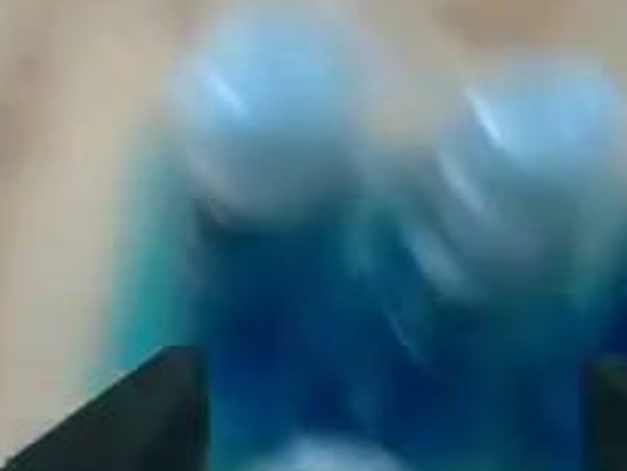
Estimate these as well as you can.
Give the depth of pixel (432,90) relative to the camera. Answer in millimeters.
It's about 360 mm away.

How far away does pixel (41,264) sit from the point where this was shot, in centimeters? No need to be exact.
Approximately 35 cm.

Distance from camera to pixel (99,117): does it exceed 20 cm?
yes

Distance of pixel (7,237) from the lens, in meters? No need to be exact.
I'd say 0.35 m.

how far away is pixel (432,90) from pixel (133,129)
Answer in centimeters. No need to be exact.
It comes to 11 cm.

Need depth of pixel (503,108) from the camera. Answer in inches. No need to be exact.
It's about 6 in away.

